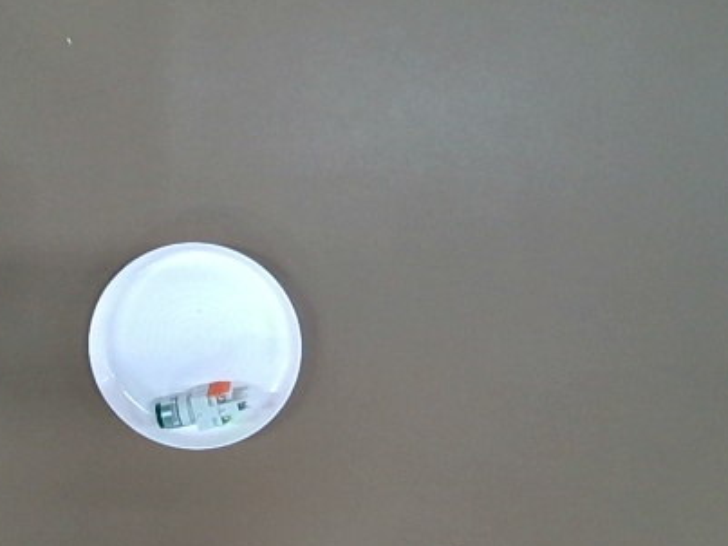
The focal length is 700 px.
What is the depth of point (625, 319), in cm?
61.9
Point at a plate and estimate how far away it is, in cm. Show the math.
Position in the image: (196, 317)
Endpoints: (89, 346), (300, 346)
Apparent span = 300 - 89 = 211 px
Real span ≈ 18.6 cm
Depth = focal length · real span / apparent span = 700 · 18.6 / 211 = 61.7 cm
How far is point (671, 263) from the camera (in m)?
0.609
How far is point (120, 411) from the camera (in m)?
0.622
